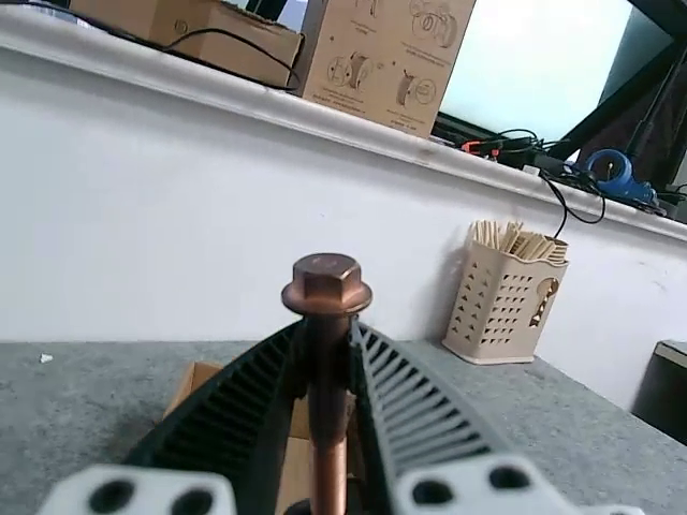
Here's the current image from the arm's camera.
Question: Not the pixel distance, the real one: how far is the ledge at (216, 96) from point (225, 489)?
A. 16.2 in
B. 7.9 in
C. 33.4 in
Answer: A. 16.2 in

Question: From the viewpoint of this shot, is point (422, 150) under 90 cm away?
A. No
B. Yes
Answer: B. Yes

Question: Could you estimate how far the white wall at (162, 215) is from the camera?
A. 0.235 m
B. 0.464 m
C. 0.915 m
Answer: B. 0.464 m

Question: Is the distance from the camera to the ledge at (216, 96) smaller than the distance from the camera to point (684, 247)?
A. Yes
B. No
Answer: A. Yes

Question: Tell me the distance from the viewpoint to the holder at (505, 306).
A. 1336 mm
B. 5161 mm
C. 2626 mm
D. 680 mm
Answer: D. 680 mm

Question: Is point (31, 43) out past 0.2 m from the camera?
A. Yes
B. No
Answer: A. Yes

